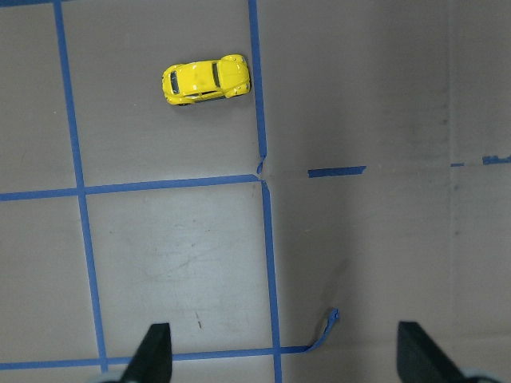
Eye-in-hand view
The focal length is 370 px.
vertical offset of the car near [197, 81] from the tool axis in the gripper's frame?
15.8 cm up
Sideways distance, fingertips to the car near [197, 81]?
8.2 cm to the left
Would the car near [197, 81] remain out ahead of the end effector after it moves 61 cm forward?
No
